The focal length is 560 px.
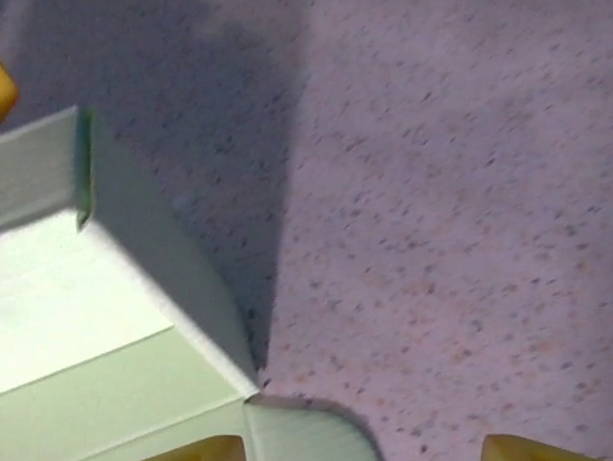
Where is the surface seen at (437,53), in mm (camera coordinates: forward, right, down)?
(273, 64, -86)

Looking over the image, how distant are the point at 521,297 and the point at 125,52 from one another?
0.266m

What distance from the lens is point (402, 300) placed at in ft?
0.667

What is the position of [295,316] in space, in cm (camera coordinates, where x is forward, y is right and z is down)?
(21.2, -0.4, 3.3)

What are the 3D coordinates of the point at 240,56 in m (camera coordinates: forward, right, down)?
(0.311, -0.035, -0.093)

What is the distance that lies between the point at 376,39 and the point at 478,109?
7.5 cm

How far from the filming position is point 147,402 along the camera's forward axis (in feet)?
0.681

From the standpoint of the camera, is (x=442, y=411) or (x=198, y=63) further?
(x=198, y=63)

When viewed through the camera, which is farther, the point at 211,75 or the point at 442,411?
the point at 211,75

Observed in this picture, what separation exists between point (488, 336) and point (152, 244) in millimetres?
113

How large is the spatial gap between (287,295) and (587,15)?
196 mm

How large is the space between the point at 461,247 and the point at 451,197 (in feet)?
0.080

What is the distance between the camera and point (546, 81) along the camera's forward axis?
0.245m

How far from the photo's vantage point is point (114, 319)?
0.209 m

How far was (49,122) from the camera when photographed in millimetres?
145

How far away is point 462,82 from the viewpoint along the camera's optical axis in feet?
0.846

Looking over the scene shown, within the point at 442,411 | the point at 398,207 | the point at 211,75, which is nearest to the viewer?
the point at 442,411

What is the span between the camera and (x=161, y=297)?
0.148 m

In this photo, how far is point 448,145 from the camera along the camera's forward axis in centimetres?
23.9

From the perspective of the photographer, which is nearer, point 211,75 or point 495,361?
point 495,361

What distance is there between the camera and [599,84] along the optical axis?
0.236 m

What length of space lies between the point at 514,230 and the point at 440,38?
12.0 cm

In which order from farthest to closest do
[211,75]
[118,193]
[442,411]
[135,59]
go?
[135,59] > [211,75] > [442,411] > [118,193]
